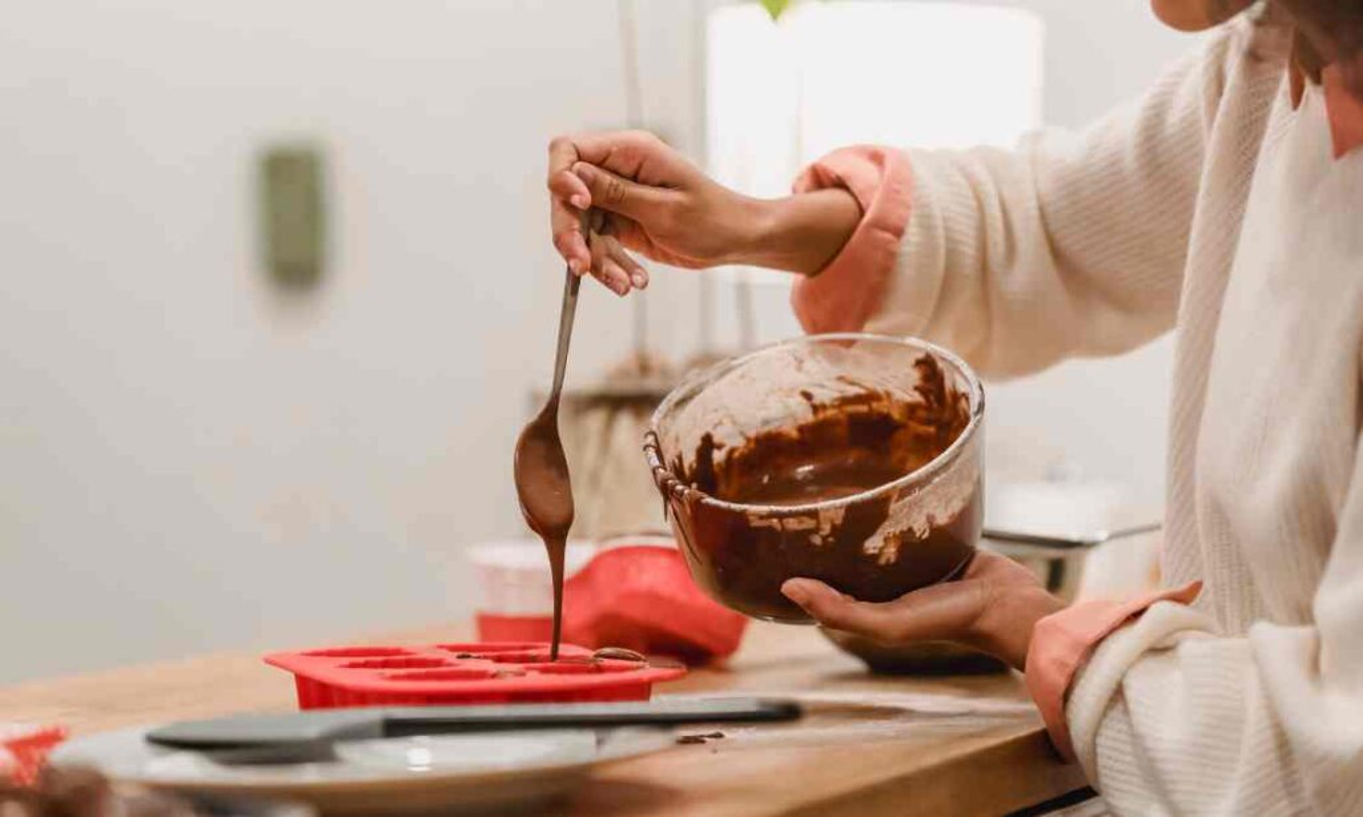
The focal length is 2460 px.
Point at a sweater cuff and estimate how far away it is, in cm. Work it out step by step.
Pixel: (864, 245)
Endpoints: (833, 331), (877, 148)
Size in the image = √((877 − 833)² + (331 − 148)²) = 188 px
Real size ≈ 13.1 cm
Depth = focal length × real size ÷ size in the image = 2460 × 13.1 ÷ 188 = 171.4 cm
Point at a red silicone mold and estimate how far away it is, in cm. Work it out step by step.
Pixel: (465, 675)
Endpoints: (269, 661), (682, 675)
Size in the image = √((682 − 269)² + (675 − 661)²) = 413 px
Real size ≈ 21.6 cm
Depth = focal length × real size ÷ size in the image = 2460 × 21.6 ÷ 413 = 128.7 cm
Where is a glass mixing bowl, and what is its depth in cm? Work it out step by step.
Pixel: (824, 470)
Endpoints: (663, 491), (981, 443)
Size in the image = √((981 − 663)² + (491 − 443)²) = 322 px
Real size ≈ 20.2 cm
Depth = focal length × real size ÷ size in the image = 2460 × 20.2 ÷ 322 = 154.3 cm
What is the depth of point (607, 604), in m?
1.599
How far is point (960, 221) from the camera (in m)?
1.726
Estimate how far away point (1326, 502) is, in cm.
131.5
